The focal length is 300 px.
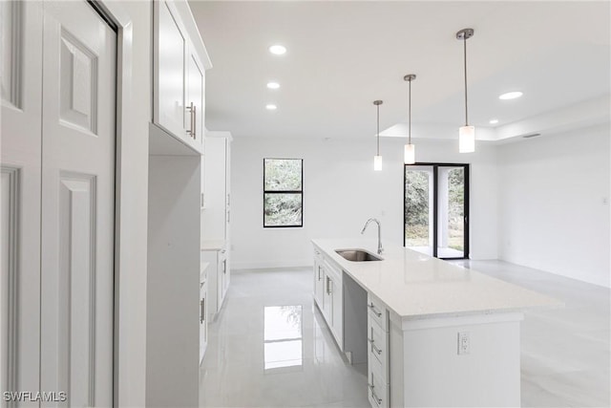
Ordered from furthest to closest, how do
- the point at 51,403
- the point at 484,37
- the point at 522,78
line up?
1. the point at 522,78
2. the point at 484,37
3. the point at 51,403

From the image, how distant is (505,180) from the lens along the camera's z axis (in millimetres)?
6598

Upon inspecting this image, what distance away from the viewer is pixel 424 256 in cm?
291

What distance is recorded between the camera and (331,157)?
20.6 feet

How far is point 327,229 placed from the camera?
6273mm

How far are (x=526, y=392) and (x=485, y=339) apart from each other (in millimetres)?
1047

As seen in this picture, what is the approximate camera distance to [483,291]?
70.7 inches

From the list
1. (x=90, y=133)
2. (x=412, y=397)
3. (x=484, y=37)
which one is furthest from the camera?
(x=484, y=37)

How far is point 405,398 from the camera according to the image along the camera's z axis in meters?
1.52

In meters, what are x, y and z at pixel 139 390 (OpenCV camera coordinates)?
(-0.53, 0.59, 0.96)

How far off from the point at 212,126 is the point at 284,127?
3.93 ft

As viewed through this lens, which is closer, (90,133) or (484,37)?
(90,133)

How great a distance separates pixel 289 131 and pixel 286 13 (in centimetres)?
351

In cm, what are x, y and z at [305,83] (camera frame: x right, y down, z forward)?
(0, -125, 312)

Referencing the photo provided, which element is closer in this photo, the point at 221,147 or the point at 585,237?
the point at 221,147

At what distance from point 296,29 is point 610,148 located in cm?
537

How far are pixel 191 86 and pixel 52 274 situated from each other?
116cm

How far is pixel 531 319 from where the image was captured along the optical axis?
3.44 meters

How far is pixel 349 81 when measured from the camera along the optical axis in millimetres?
3057

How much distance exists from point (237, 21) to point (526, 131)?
551 cm

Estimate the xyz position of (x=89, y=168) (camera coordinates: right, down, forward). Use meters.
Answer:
(-0.51, -0.08, 0.71)

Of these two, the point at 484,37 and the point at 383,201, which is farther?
the point at 383,201

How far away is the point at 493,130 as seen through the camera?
6.10 metres
